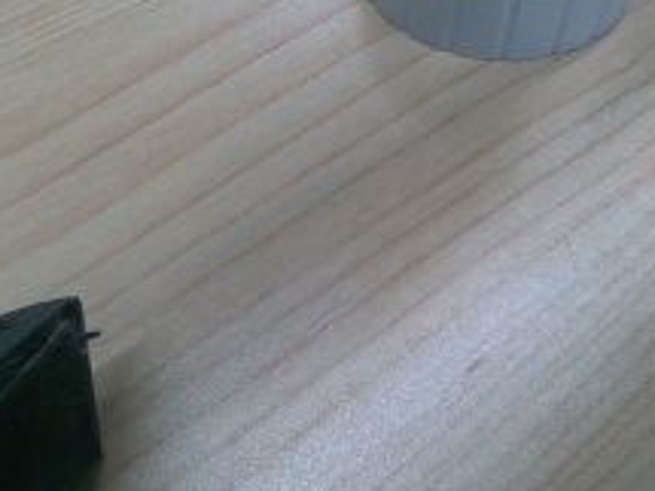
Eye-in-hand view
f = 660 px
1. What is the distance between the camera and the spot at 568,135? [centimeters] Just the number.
12.0
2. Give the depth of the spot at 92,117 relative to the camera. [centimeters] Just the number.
12.5
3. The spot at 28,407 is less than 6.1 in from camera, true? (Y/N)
Y
